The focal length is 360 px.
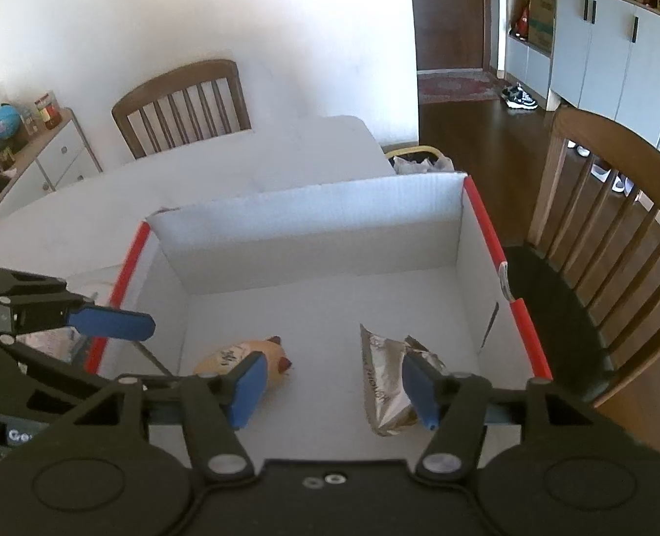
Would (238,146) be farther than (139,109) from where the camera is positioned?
No

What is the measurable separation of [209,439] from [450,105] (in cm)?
255.3

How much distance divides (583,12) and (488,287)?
2197 mm

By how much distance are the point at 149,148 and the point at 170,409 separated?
1.310m

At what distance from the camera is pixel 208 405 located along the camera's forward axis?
76 mm

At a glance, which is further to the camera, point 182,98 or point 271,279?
point 182,98

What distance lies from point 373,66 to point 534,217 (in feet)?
2.565

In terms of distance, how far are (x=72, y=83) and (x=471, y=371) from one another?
4.893 ft

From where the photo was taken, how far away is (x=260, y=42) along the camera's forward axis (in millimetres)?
1023

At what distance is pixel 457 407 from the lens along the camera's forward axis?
0.250ft

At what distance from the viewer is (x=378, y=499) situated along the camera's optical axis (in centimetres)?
4.8

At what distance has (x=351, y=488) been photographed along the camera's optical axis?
0.167 feet

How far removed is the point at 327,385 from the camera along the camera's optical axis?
28.2 centimetres

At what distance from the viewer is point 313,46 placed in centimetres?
105.8

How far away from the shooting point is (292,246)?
0.320m

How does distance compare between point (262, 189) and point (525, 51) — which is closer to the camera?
point (262, 189)

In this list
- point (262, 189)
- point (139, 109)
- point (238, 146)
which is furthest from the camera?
point (139, 109)

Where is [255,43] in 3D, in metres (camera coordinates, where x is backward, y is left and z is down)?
(-1.024, 0.249, -0.743)

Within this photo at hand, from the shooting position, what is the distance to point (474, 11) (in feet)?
7.216

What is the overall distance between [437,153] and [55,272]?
48.43 inches

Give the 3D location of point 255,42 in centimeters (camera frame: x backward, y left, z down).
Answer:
(-102.2, 24.9, -74.5)

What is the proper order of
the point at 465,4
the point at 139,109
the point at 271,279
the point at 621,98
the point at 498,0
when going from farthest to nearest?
the point at 465,4, the point at 498,0, the point at 621,98, the point at 139,109, the point at 271,279

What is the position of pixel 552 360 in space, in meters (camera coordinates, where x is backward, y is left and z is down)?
(-0.566, -0.410, 0.169)
